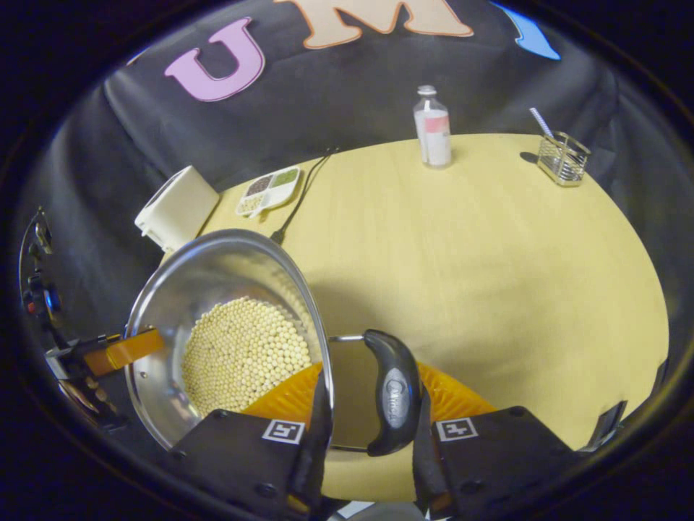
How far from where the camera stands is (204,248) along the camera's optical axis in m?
0.194

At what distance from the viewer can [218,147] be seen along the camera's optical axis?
526 millimetres

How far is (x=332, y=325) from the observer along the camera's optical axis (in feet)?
0.932

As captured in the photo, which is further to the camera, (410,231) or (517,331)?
(410,231)

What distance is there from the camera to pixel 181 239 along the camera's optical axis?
463mm

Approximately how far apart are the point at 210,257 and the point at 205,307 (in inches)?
2.94

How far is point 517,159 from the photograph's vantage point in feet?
1.180

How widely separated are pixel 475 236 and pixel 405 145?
34.5 centimetres

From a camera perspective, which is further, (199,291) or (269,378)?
(199,291)

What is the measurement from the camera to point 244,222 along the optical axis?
479 mm

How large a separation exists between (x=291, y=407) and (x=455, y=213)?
1.155 ft

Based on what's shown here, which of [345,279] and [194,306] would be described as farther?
[345,279]

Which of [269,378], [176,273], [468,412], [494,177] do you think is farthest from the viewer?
[494,177]

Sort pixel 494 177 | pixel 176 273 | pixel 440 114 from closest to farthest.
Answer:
pixel 176 273 → pixel 440 114 → pixel 494 177

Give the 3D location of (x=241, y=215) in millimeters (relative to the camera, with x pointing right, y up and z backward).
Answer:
(-242, 117, -480)

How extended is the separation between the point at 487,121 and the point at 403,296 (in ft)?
1.856

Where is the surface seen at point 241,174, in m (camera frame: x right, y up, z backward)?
(-0.328, 0.299, -0.617)

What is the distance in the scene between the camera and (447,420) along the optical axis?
61 mm

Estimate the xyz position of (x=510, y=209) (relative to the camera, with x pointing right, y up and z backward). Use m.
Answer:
(0.263, 0.097, -0.298)

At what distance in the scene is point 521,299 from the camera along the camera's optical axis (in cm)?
22.0

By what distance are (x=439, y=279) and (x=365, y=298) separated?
0.100m

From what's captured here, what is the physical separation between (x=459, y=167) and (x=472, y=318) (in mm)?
338

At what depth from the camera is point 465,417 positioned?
0.058 metres
